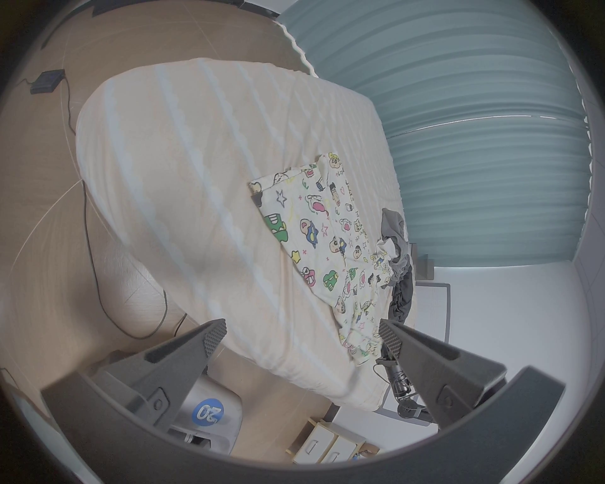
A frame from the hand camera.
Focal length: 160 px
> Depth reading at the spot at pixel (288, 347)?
10.6 inches
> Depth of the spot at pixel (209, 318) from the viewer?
7.6 inches
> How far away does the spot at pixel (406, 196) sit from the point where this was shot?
58.0 inches
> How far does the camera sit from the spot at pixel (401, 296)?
33.0 inches
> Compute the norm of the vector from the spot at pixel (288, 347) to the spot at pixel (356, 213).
15.8 inches
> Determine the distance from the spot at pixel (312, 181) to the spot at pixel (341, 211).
5.8 inches
